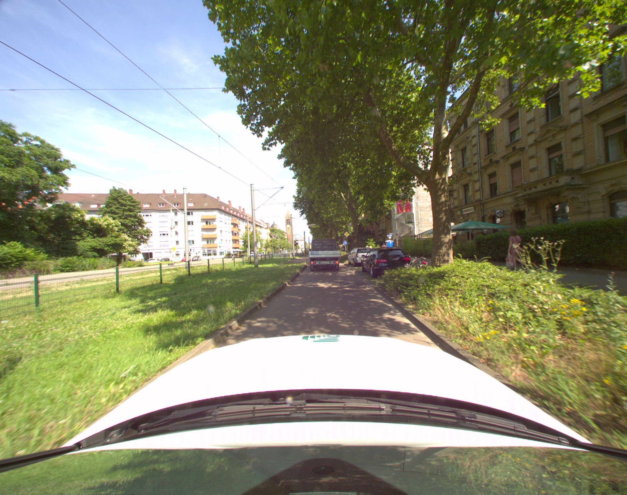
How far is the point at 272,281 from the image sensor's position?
11084 millimetres

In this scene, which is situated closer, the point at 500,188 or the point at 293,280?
the point at 293,280

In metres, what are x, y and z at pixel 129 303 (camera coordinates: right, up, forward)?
(-6.15, -1.84, 7.66)

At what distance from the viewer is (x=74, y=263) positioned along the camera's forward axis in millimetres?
29809

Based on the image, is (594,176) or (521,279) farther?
(594,176)

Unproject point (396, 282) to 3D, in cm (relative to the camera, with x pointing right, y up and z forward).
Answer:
(231, -106, 689)

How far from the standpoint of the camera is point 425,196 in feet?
133

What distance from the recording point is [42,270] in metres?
25.4

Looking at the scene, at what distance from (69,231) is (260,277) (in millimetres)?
38734

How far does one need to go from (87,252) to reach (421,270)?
46937 mm

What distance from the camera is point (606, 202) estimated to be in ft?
42.9

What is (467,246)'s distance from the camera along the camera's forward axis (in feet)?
55.4

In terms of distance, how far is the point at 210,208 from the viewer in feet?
233

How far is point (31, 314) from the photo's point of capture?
6.68 metres

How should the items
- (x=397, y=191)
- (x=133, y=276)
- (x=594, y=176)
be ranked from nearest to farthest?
(x=397, y=191) < (x=594, y=176) < (x=133, y=276)

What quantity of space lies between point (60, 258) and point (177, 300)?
42131 millimetres

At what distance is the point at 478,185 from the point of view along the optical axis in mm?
22672

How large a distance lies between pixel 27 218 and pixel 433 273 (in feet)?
142

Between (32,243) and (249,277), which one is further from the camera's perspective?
(32,243)

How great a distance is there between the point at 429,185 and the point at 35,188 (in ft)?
142

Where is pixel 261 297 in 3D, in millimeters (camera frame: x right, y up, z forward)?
(-1663, -1501, 6879)

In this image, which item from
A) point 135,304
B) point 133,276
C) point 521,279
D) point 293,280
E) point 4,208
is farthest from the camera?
point 4,208

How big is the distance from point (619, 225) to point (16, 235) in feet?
163
